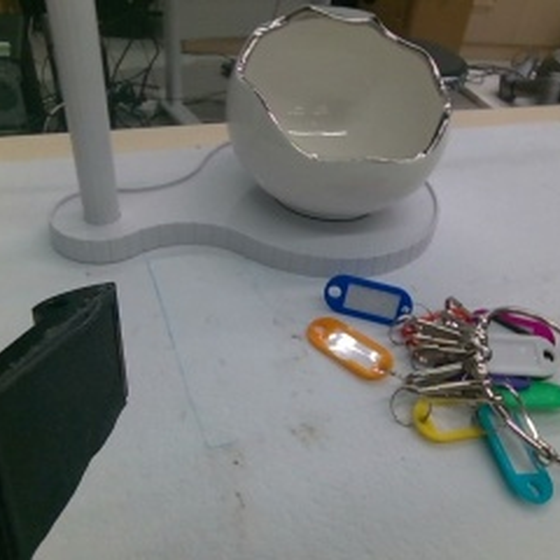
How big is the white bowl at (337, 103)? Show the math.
True size ≈ 12.9 cm
Edge pixels: (244, 51), (426, 177)
Size in pixels = √((426 - 244)² + (177 - 51)²) = 221 px
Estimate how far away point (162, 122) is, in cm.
178.9
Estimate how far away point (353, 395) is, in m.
0.24
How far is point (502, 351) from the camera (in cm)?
25.4
